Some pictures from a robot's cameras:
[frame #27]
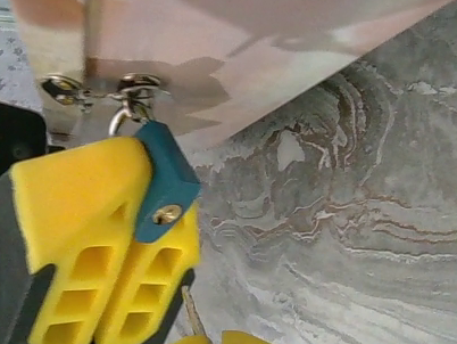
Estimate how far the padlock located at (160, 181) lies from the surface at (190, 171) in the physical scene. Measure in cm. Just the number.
0.8

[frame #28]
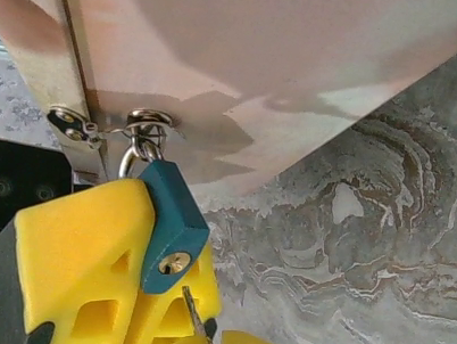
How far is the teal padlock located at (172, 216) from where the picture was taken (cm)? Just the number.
10.2

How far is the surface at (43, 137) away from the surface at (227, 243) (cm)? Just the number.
54.4

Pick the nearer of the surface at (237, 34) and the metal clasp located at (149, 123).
surface at (237, 34)

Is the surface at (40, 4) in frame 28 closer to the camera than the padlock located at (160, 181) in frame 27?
yes

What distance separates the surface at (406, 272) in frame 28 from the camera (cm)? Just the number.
16.8

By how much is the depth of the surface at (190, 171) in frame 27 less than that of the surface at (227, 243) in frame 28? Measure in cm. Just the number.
21.3

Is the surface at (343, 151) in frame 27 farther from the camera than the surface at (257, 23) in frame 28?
yes

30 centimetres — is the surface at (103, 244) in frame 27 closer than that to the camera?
yes

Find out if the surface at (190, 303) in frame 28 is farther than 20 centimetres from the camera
no

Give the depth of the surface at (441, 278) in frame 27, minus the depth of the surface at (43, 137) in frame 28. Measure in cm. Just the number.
-62.3

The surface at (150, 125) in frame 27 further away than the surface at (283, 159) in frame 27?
no

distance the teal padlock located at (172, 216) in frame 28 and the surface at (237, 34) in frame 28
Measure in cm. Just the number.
4.3

